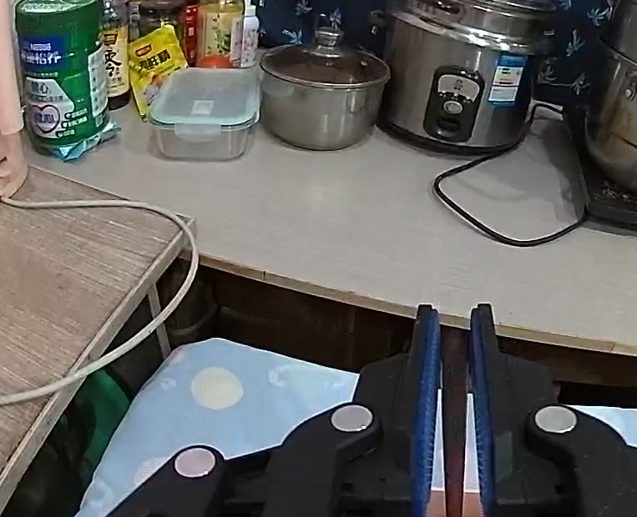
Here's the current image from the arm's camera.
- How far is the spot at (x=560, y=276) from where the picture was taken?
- Roughly 0.523 m.
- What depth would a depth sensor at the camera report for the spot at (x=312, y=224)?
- Roughly 0.579 m.
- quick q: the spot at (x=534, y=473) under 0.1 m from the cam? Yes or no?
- yes
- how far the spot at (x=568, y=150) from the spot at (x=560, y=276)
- They're about 0.364 m apart.
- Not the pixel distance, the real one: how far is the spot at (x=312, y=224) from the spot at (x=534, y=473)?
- About 0.515 m.
